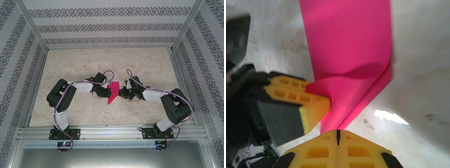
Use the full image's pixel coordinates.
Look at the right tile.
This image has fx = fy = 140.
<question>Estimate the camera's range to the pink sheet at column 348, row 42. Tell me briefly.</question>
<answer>It's 11.6 centimeters away.</answer>
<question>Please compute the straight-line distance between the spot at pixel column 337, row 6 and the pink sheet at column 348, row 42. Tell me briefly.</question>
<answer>Just about 3.2 centimeters.</answer>
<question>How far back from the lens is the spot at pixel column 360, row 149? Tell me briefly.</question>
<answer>It's 7.1 centimeters away.</answer>
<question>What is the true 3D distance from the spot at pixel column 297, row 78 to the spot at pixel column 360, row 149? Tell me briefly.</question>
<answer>11.0 centimeters</answer>
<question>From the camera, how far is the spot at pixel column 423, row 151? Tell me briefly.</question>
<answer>9.1 centimeters.</answer>
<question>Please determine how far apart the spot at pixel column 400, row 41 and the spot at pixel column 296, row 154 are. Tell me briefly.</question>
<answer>roughly 8.7 centimeters</answer>
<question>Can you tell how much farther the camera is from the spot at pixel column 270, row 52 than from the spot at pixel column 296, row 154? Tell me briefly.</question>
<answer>19.9 centimeters farther.</answer>
